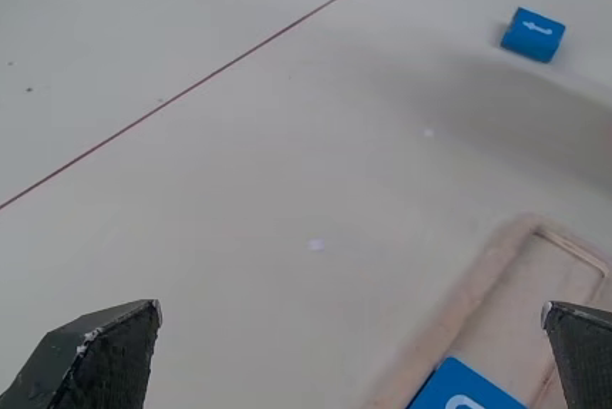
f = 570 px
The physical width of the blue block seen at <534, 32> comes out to 3.0 centimeters.
